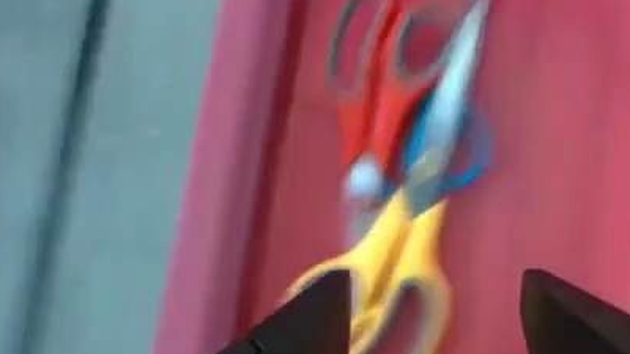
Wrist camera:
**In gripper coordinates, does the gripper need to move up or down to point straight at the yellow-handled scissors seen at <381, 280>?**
Shift down.

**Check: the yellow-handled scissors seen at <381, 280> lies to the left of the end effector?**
yes

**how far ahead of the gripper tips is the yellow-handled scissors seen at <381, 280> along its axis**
Roughly 11.6 cm ahead of the tips.

